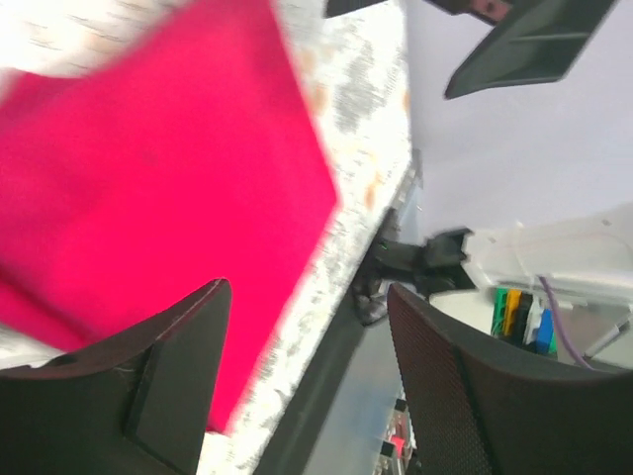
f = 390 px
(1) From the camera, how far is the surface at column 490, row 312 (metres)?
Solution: About 2.99 metres
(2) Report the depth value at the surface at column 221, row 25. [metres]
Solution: About 0.23 metres
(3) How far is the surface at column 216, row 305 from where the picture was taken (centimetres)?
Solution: About 13 centimetres
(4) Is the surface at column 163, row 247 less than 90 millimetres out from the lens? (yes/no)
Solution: No
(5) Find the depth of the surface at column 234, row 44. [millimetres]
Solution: About 238 millimetres
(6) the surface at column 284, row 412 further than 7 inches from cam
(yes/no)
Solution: Yes
